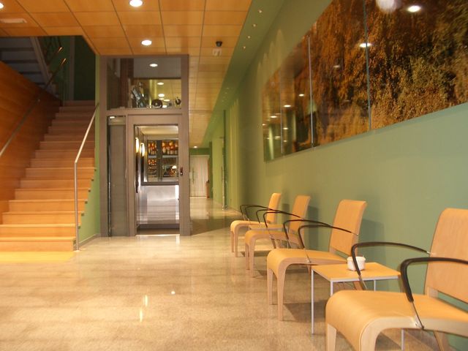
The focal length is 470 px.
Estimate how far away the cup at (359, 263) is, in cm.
295.4
